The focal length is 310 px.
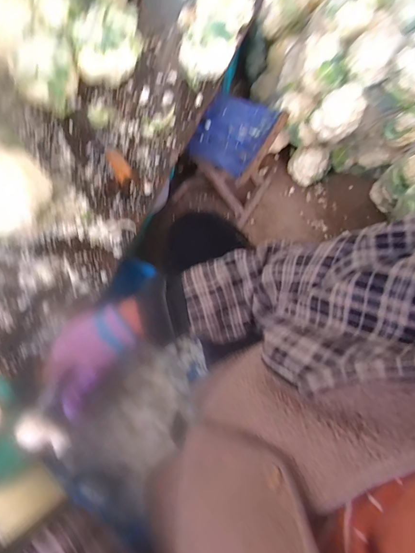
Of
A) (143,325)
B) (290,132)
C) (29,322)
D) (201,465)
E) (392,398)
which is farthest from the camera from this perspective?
(290,132)

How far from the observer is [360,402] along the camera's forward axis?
0.223 m

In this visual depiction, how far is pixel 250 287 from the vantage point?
16.86 inches

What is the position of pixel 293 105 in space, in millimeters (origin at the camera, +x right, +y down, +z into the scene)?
(303, -602, 1105)

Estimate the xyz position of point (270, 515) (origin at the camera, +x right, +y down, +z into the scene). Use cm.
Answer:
(4.4, 16.8, 22.4)

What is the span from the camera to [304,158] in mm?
1124

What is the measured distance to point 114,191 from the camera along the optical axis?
68.3 cm

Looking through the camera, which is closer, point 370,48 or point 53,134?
point 53,134

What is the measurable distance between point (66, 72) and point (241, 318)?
741 mm

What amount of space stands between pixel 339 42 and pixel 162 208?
2.394 feet

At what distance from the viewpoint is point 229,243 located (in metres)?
0.621

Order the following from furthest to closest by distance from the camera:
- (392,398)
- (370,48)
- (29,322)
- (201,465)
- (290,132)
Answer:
1. (290,132)
2. (370,48)
3. (29,322)
4. (201,465)
5. (392,398)

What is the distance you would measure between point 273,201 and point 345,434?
104.6 cm

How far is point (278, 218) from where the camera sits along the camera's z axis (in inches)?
46.76

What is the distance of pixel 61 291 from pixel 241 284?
1.147 ft

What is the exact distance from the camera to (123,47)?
768 mm

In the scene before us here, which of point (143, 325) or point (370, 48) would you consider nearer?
point (143, 325)

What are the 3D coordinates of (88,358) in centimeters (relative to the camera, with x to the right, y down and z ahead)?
(-15.2, 10.5, 40.1)

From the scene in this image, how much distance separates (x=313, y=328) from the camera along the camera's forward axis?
0.262m

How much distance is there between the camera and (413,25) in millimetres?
920

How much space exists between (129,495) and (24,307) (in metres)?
0.505

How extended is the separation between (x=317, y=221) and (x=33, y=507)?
1067 mm
